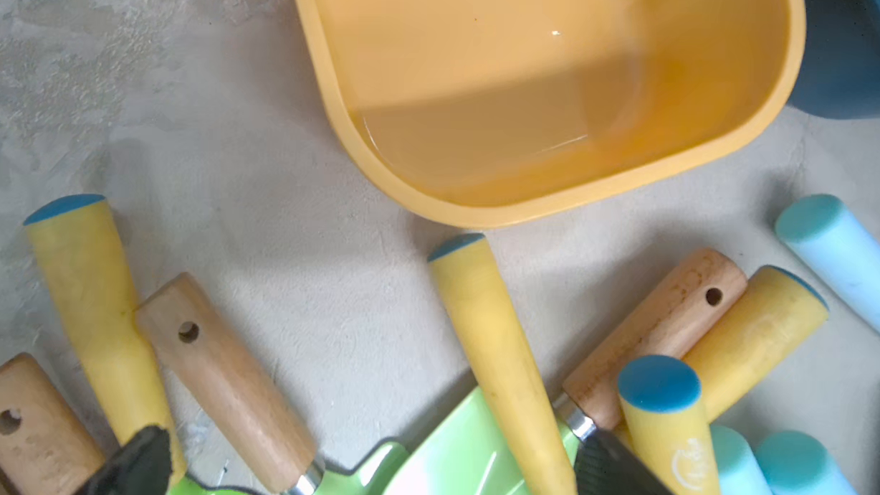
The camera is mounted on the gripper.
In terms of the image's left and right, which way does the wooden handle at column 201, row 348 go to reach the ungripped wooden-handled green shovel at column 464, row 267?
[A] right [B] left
A
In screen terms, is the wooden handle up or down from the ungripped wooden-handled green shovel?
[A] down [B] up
A
